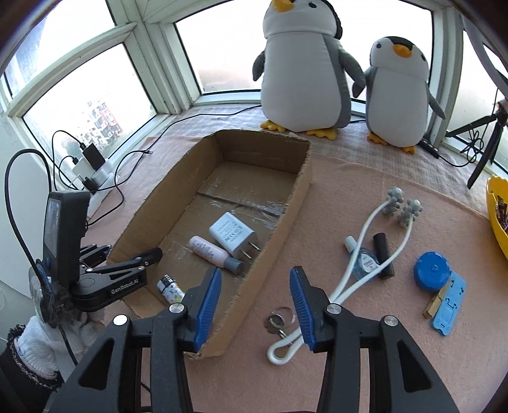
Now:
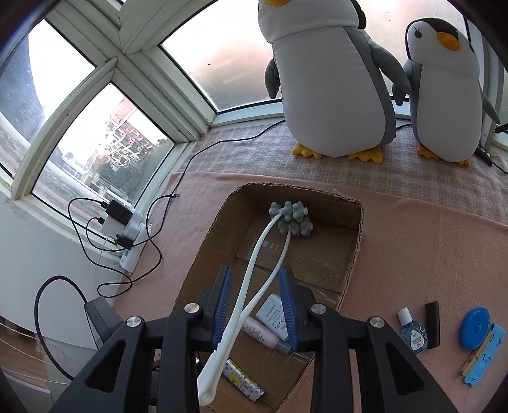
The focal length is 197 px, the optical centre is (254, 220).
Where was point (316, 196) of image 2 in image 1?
[275, 139]
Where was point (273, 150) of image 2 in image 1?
[244, 124]
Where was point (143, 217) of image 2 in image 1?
[113, 167]
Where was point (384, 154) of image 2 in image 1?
[337, 135]
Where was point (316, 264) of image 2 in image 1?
[269, 197]
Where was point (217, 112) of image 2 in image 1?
[202, 93]
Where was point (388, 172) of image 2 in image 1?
[339, 146]
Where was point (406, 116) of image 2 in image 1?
[363, 114]
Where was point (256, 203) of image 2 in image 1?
[223, 154]
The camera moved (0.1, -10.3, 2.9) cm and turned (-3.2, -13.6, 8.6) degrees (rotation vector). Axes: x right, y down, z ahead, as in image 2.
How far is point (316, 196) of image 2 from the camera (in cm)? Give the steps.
In image 1: (275, 139)
Lens distortion: too large to triangulate
Estimated depth ≈ 20.2 cm
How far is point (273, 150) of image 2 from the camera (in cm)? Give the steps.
In image 1: (244, 124)
Lens distortion: too large to triangulate
Estimated depth ≈ 35.8 cm
